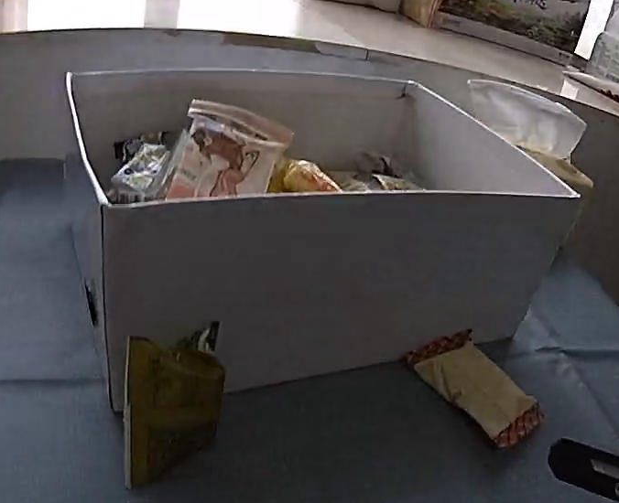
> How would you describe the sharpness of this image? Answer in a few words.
Somewhat soft and grainy
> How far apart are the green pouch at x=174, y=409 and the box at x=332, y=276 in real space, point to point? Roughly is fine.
10 centimetres
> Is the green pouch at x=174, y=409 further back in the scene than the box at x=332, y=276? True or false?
false
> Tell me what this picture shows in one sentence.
A white box holding various packets sits on a blue-grey surface, with an olive-green packet and a tan packet with red patterned ends in front of it.
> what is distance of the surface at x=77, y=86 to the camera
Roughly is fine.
36 centimetres
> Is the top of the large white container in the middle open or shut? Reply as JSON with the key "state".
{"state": "open"}
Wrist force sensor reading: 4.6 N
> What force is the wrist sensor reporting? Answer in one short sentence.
The wrist sensor reports 4.6 N.
